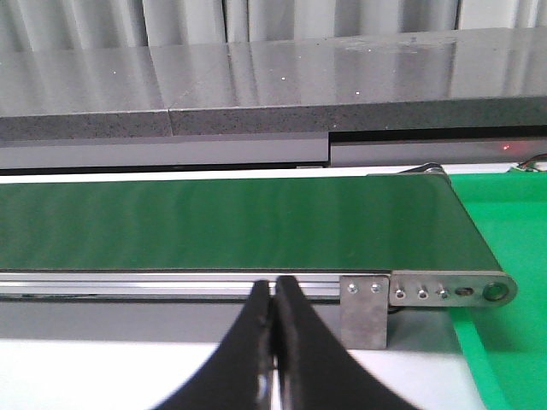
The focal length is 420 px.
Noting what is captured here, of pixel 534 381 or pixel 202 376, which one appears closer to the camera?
pixel 202 376

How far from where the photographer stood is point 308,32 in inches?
46.74

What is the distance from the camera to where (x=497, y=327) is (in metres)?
0.329

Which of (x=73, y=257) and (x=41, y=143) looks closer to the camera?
(x=73, y=257)

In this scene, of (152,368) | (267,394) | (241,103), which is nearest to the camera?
(267,394)

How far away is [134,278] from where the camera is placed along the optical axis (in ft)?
1.025

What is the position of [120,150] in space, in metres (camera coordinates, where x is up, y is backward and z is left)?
(0.066, -0.631, 0.225)

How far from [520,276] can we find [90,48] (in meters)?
1.264

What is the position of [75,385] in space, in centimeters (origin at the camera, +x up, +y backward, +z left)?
(-13.9, -31.1, 14.3)

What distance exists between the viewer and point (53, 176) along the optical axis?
65.2 cm

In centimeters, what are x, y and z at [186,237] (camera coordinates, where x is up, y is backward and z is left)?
(-3.5, -34.7, 6.9)

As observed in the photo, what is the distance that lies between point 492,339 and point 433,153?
33.2 centimetres

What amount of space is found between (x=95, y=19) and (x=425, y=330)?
1252 mm

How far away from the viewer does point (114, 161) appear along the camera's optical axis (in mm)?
644

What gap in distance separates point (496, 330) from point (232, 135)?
15.88 inches

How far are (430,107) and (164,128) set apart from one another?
0.361 meters

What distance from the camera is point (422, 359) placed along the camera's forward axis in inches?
12.30

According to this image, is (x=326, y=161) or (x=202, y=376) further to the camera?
(x=326, y=161)

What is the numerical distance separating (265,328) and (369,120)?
51.5cm

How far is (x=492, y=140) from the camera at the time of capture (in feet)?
1.914

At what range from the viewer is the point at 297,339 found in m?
0.081

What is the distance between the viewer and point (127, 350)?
13.24 inches

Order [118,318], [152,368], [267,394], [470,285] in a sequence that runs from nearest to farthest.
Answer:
1. [267,394]
2. [470,285]
3. [152,368]
4. [118,318]
